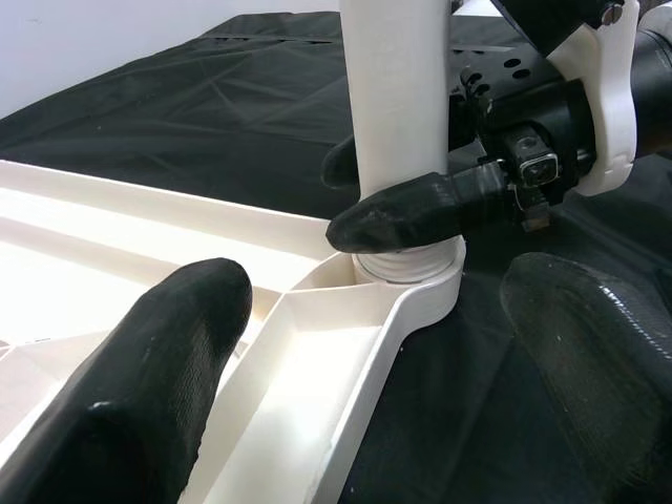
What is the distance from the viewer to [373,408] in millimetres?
169

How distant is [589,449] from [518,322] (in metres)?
0.030

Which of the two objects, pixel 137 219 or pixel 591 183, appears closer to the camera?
pixel 591 183

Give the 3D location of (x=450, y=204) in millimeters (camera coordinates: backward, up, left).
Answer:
(-154, 16, -40)

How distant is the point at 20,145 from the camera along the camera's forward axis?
15.66 inches

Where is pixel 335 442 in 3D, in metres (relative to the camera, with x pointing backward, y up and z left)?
(-0.136, -0.062, 0.001)

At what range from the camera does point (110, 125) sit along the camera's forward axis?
1.351 feet

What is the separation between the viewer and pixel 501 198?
0.154 meters

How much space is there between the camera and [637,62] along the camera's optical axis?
0.154 m

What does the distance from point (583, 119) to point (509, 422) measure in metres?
0.115

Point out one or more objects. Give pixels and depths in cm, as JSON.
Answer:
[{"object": "corner socket", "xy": [408, 278], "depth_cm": 17.8}]

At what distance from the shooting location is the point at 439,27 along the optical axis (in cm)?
13.9

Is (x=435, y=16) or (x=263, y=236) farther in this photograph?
(x=263, y=236)

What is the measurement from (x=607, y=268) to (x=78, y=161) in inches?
15.26

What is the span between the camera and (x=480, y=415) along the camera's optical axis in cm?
16.7

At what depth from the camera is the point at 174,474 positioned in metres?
0.064

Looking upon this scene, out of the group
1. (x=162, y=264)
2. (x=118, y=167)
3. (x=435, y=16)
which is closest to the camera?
(x=435, y=16)

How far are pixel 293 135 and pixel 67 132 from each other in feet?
0.767
